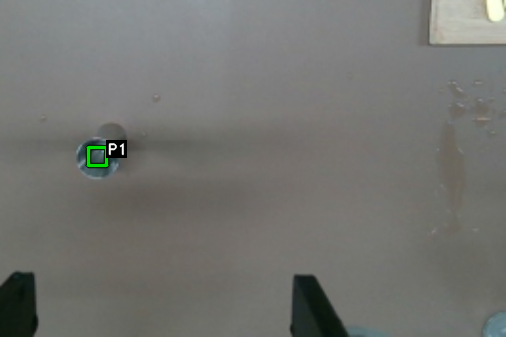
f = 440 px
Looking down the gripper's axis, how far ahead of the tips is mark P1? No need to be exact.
353 millimetres.

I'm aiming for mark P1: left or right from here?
Left.

